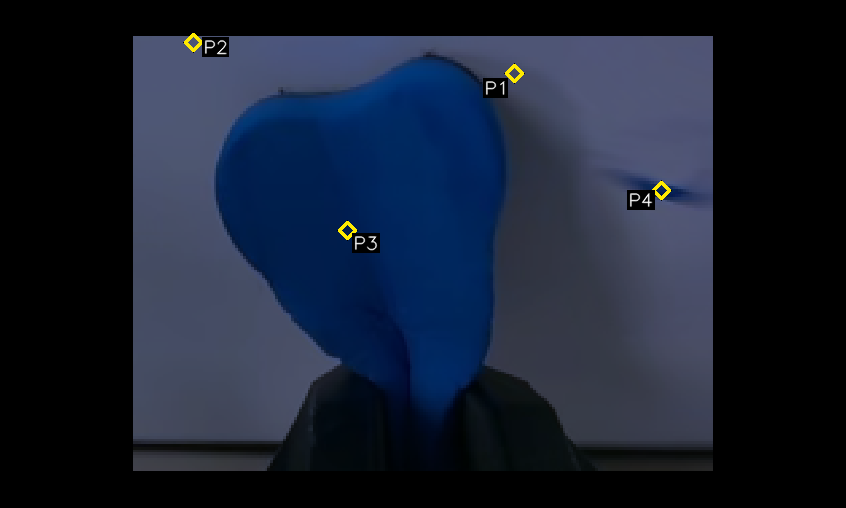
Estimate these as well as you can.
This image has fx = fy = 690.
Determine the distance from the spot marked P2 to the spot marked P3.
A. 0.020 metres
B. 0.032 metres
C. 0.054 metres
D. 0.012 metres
B.
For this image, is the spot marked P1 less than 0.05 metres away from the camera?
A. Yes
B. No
B.
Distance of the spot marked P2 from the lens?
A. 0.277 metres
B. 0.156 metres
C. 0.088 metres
C.
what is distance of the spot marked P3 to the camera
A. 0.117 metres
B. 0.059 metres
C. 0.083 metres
C.
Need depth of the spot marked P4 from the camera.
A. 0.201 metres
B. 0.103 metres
B.
